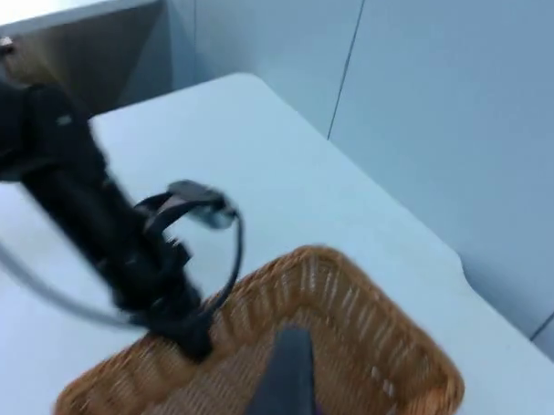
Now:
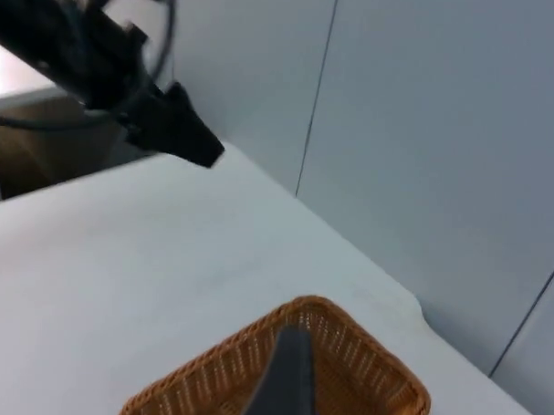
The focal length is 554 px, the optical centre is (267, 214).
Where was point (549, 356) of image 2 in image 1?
out of view
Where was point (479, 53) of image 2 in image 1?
out of view
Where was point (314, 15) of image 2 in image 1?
out of view
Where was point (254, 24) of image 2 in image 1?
out of view
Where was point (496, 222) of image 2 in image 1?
out of view
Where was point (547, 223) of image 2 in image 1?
out of view
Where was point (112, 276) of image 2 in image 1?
hidden
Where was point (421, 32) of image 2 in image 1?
out of view
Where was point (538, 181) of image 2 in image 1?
out of view
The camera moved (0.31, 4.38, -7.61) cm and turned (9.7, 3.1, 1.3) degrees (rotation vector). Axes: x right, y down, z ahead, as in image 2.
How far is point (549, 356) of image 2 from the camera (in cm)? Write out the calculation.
In image 1: out of view, so can't triangulate
Depth by eye: about 69.0 cm
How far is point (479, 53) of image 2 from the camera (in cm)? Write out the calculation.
In image 1: out of view, so can't triangulate
Depth by eye: about 62.1 cm
